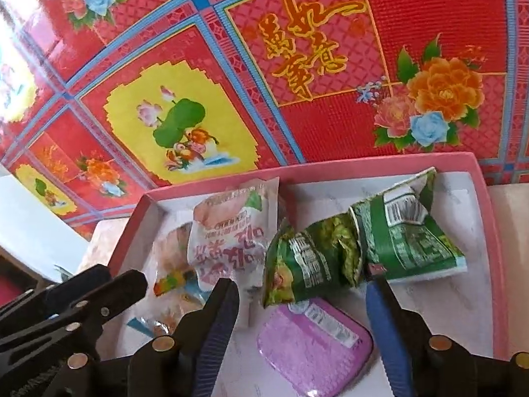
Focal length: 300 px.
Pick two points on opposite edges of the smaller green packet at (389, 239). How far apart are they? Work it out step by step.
Actual size ≈ 4.2 cm
Edge pixels: (361, 249), (436, 223)
Size in the image = √((436 - 361)² + (249 - 223)²) = 79 px
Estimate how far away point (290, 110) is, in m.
0.169
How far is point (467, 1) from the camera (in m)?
0.096
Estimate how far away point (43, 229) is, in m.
0.534
